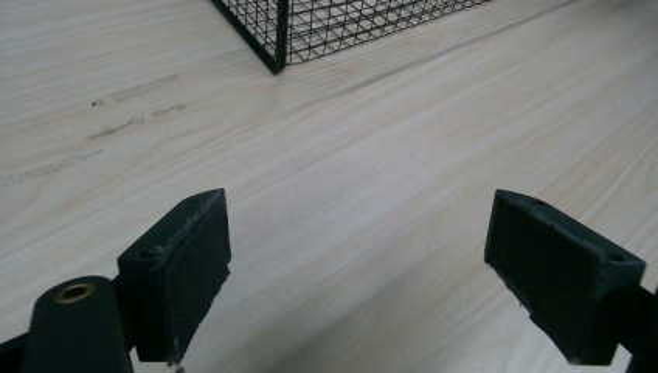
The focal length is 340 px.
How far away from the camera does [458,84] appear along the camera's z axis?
236 millimetres

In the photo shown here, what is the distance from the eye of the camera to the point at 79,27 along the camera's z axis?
225 millimetres

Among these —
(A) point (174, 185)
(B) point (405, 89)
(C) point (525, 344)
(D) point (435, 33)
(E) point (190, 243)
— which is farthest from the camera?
(D) point (435, 33)

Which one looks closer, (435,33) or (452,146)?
(452,146)

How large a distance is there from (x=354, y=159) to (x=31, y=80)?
0.636 feet

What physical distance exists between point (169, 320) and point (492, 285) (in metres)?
0.142

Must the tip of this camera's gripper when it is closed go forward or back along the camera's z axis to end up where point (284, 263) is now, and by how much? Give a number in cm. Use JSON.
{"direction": "forward", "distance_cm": 3.9}

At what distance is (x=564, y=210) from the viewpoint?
0.606 feet

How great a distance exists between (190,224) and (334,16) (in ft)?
0.776

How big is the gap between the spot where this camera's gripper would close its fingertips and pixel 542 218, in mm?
53

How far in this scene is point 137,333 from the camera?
6.8 centimetres

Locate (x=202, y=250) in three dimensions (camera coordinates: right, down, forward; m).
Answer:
(-0.030, 0.016, 0.082)

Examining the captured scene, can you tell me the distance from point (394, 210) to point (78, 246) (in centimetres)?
14.7

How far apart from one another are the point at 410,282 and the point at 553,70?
0.714ft

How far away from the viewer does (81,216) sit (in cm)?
15.3

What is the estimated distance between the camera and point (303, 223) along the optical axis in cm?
16.4

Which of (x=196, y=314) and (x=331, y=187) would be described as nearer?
(x=196, y=314)

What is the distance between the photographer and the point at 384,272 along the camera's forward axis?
0.506 feet

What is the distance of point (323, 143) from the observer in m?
0.193

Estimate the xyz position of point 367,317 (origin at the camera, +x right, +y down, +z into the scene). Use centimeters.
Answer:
(1.7, 5.6, 14.3)

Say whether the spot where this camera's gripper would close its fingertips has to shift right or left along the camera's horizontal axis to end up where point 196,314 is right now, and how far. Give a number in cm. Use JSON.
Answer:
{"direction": "left", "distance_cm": 4.2}

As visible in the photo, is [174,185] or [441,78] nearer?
[174,185]

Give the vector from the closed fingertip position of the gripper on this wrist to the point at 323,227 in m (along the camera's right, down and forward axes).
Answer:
(-0.013, 0.014, 0.051)

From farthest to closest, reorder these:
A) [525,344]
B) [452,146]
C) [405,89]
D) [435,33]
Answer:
[435,33] > [405,89] > [452,146] > [525,344]

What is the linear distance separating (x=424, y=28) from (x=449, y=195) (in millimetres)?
160

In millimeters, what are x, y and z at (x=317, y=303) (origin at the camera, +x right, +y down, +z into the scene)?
(-4, 50, 144)

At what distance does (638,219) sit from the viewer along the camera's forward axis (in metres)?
0.187
